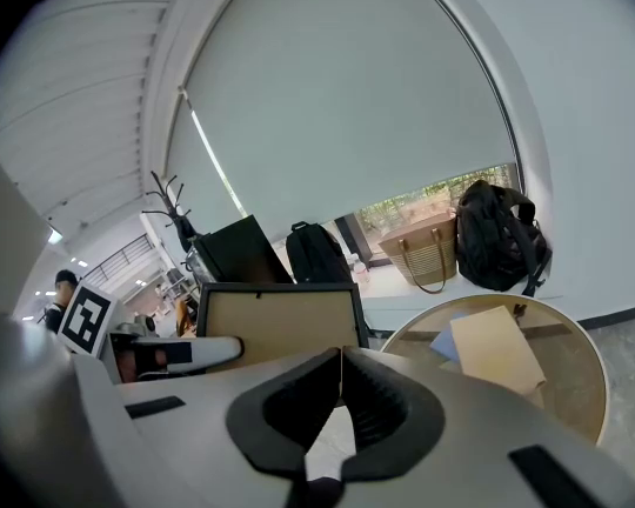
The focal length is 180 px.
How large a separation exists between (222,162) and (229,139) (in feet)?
0.79

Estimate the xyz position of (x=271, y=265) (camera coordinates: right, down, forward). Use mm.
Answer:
(-300, 71, 1136)

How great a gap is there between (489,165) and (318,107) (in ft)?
2.78

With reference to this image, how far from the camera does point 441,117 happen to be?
509mm

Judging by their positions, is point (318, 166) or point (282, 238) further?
point (282, 238)

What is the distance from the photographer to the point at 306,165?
98.1cm

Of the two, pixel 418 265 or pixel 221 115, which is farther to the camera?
pixel 221 115

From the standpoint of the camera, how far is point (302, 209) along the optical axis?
45.70 inches

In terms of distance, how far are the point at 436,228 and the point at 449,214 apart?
0.11m

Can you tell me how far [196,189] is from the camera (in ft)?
5.91

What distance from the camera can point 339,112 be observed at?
73.3cm

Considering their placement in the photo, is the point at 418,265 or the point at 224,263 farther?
the point at 224,263

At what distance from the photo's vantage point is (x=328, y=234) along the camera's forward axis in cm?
110.5

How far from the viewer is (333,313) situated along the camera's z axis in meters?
0.21

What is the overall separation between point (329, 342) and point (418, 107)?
0.89 meters

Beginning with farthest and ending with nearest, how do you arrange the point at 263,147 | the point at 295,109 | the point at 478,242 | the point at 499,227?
the point at 263,147, the point at 295,109, the point at 478,242, the point at 499,227

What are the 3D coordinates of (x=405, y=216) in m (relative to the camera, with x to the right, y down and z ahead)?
(0.595, -0.259, 1.112)

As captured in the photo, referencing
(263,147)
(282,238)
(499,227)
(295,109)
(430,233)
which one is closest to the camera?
(499,227)

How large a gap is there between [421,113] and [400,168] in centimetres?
25.9

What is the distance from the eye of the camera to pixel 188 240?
116.8cm

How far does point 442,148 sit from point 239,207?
154.1cm

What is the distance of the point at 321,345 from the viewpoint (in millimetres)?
192

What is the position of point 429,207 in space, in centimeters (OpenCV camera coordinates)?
(72.2, -31.0, 99.9)
